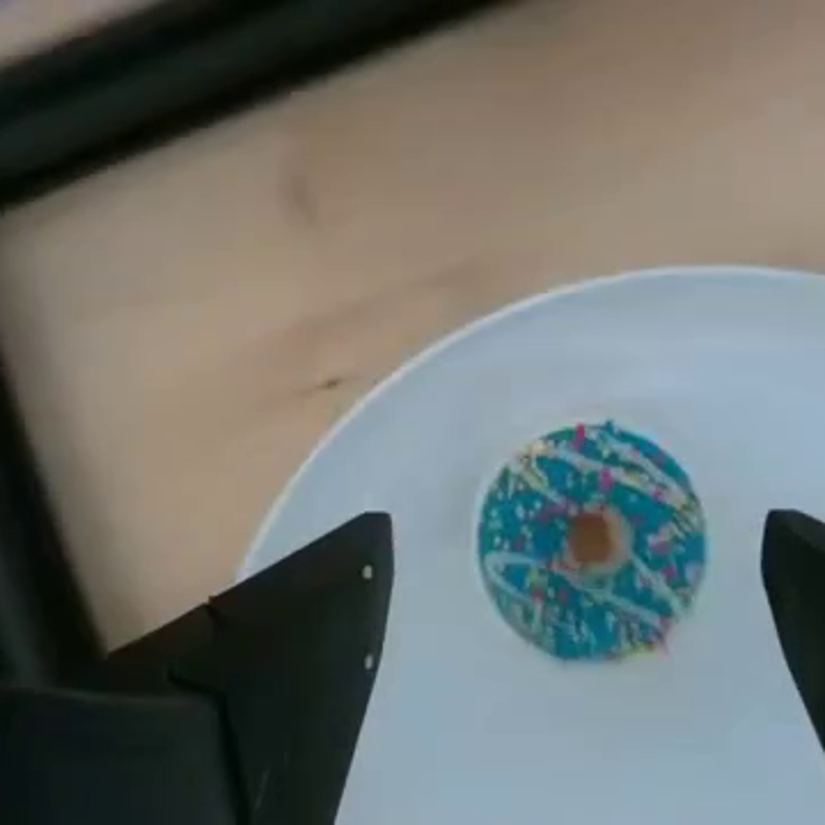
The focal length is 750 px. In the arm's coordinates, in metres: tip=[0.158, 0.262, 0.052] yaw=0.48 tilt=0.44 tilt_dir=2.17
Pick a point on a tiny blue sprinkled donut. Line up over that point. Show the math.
Tiny blue sprinkled donut: pixel (592, 539)
Where the gripper would land: (580, 535)
Gap right in the image ≈ 0.002 m
Gap up in the image ≈ 0.000 m
Image right, in the arm's axes = (cos(yaw), sin(yaw)) = (cos(0.48), sin(0.48)) = (0.887, 0.462)
Image up, in the arm's axes = (-sin(yaw), cos(yaw)) = (-0.462, 0.887)
Move = gap right * image right + gap up * image up = 0.002 * (0.887, 0.462) + 0.000 * (-0.462, 0.887) = (0.002, 0.001) m
New position = tip + move = (0.158, 0.262) + (0.002, 0.001) = (0.160, 0.263) m
Distance to move = sqrt(0.002^2 + 0.001^2) = 0.002 m
Lined up to begin with (within 0.02 m)? 0.002 < 0.02, so yes
